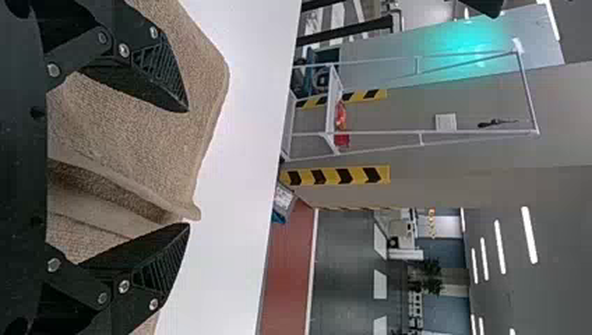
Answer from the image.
Prompt: Please tell me the depth of the towel at (140, 119) as seen from the camera. Spell it out.
Response: Twenty-two centimetres

Prompt: Depth estimate for the point at (316, 41), please. Spell it out.
Response: Two hundred three centimetres

Prompt: the point at (457, 117) further than 100 centimetres from cam
Response: Yes

Prompt: Camera-to-point at (303, 197) range? Spell it out.
Response: Two hundred sixty centimetres

Prompt: What is the distance between the point at (326, 204) and the towel at (140, 119), measured point to point? Spell it out.
Response: Two hundred fifty-four centimetres

Prompt: what is distance of the point at (387, 274) to the camera
Spell it out.
Response: Seven hundred eighty-three centimetres

